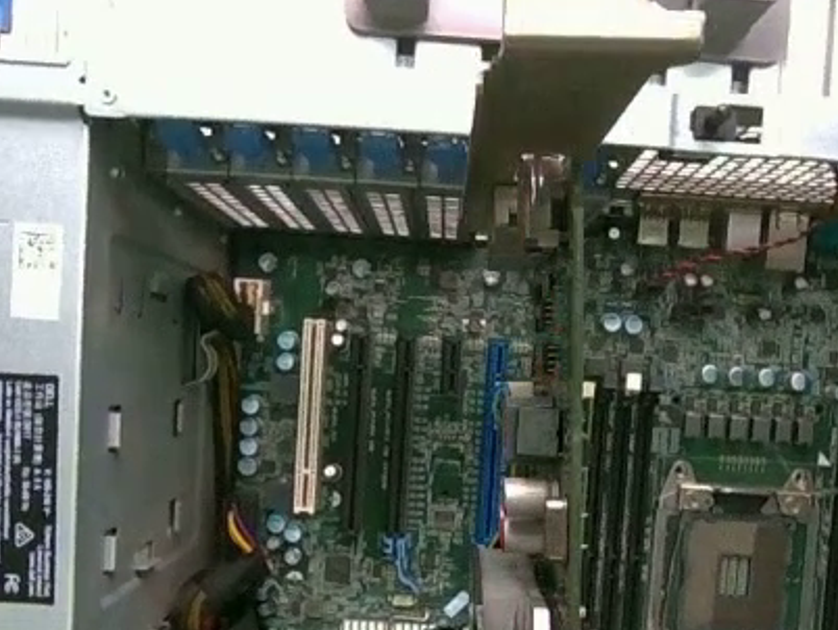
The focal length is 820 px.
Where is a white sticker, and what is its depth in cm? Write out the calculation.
Pixel: (38, 243)
Edge pixels: (36, 224), (36, 318)
Span in pixels = 318 - 224 = 94 px
Actual span ~ 2.6 cm
Distance from the camera = focal length * actual span / span in pixels = 820 * 2.6 / 94 = 22.7 cm
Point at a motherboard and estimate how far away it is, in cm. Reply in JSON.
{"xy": [761, 380], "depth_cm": 36.8}
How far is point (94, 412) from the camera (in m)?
0.24
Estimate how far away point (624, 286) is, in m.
0.37
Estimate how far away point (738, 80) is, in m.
0.39
